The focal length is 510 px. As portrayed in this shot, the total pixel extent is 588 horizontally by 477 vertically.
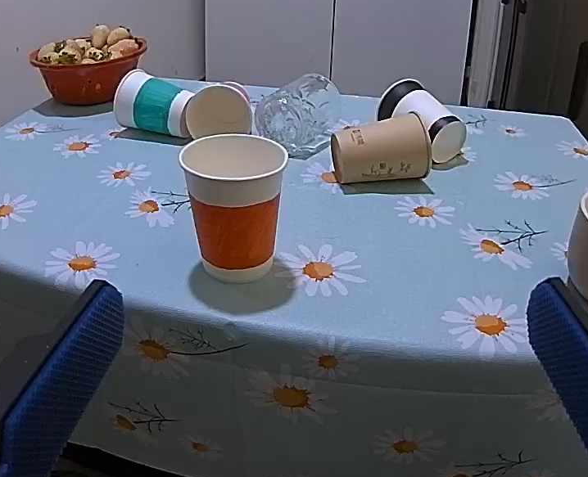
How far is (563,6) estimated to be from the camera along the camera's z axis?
3.553 ft

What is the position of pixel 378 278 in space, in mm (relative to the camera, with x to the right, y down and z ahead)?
(63, 31, 376)

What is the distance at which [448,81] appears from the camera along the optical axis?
1.746m

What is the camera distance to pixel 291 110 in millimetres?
536

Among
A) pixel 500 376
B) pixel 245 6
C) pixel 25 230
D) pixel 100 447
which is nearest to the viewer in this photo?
pixel 500 376

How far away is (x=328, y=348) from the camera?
1.068 feet

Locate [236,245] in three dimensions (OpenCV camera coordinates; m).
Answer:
(-0.040, 0.005, 0.348)

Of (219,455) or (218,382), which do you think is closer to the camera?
(218,382)

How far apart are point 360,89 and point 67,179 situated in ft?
4.988

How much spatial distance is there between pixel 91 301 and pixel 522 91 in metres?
1.394

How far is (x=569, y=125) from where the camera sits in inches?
25.84

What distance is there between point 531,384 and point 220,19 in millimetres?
1808

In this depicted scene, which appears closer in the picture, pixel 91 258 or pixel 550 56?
pixel 91 258

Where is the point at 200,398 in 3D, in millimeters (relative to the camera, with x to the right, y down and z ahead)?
(-75, 129, 385)

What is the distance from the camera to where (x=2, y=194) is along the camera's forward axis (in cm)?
45.6

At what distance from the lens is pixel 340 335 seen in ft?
1.073

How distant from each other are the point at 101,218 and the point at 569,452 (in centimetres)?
45.2

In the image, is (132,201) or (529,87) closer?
(132,201)

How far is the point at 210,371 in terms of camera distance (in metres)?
0.363

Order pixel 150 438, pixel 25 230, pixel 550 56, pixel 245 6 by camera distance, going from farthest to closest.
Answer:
pixel 245 6
pixel 550 56
pixel 150 438
pixel 25 230

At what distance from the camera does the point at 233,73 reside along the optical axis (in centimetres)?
190.0

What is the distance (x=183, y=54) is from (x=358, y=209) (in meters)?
1.541

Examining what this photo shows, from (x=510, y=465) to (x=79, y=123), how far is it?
63.1 cm
